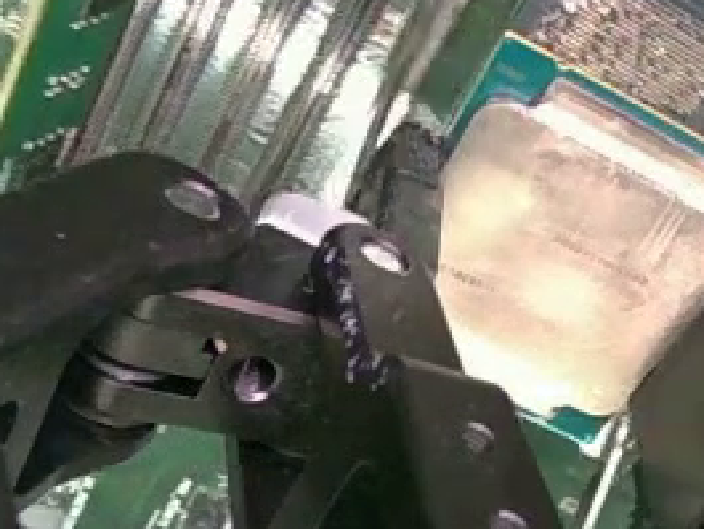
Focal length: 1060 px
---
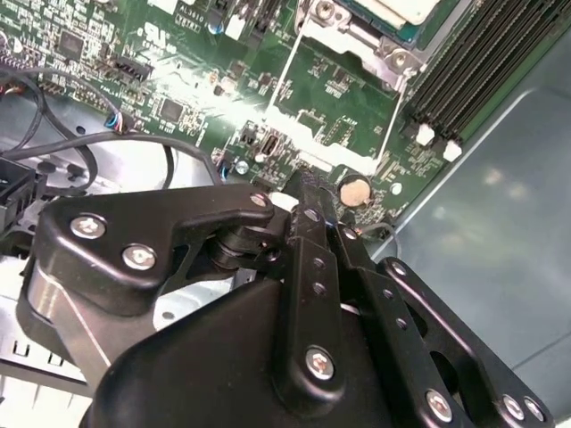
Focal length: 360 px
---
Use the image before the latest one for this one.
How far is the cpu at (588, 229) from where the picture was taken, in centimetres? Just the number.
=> 14.0
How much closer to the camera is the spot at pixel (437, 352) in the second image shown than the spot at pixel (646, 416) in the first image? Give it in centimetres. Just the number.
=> 4.8
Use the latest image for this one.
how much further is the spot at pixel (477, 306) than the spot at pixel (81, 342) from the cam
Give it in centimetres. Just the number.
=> 19.5
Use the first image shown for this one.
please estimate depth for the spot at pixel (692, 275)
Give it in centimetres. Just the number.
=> 14.2
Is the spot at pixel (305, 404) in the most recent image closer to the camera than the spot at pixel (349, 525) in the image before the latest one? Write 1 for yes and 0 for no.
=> 1
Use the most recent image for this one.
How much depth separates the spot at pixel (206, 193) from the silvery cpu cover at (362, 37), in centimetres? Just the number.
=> 7.1
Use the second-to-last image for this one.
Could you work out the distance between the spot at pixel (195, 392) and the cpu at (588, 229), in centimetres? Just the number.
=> 6.1
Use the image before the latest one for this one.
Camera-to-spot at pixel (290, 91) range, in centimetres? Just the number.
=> 17.4
